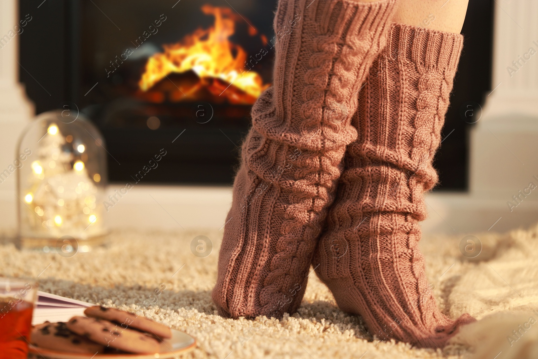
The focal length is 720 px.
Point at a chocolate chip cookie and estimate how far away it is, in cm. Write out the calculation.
Position in the image: (113, 334)
Edge pixels: (67, 322), (158, 349)
Apparent size = √((158 − 67)² + (349 − 322)²) = 95 px
Physical size ≈ 8.7 cm
Distance from the camera = focal length × physical size / apparent size = 720 × 8.7 / 95 = 65.9 cm
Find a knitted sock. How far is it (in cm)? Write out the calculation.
Position in the image: (393, 191)
Edge pixels: (374, 333), (412, 27)
Apparent size = √((412 − 374)² + (333 − 27)²) = 308 px
Physical size ≈ 33.8 cm
Distance from the camera = focal length × physical size / apparent size = 720 × 33.8 / 308 = 79.0 cm
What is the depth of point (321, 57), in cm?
75.0
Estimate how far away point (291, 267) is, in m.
0.82
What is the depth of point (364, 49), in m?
0.75
